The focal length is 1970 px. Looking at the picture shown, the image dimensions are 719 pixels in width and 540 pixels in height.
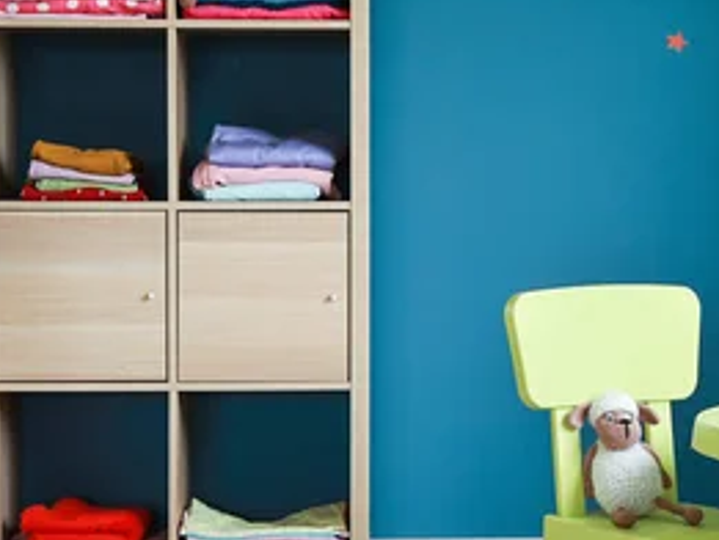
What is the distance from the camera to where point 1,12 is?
14.1 ft

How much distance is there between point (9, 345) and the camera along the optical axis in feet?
14.3

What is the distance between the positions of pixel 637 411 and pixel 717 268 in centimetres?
116

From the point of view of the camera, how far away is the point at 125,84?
4.61 metres

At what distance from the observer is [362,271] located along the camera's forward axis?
4.26 m

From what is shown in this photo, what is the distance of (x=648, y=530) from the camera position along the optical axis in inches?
131

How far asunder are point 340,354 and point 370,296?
1.00 ft

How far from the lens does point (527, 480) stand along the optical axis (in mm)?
4620

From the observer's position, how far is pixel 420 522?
4636 millimetres

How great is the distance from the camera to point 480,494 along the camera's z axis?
463 cm

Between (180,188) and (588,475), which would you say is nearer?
(588,475)

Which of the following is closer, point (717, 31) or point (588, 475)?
point (588, 475)

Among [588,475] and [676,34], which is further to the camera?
[676,34]

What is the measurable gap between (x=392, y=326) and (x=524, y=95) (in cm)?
62

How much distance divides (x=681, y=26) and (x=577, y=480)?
1.43 metres

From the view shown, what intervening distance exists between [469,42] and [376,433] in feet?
3.08

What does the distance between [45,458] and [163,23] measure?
3.57 ft

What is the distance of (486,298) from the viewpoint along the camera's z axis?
4.60 m

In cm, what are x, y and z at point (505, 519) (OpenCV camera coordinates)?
(34, 59, 463)

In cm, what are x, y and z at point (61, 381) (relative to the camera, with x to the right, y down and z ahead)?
(-64, 24, 434)

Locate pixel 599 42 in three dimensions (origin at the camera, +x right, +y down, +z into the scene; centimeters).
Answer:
(56, -53, 455)
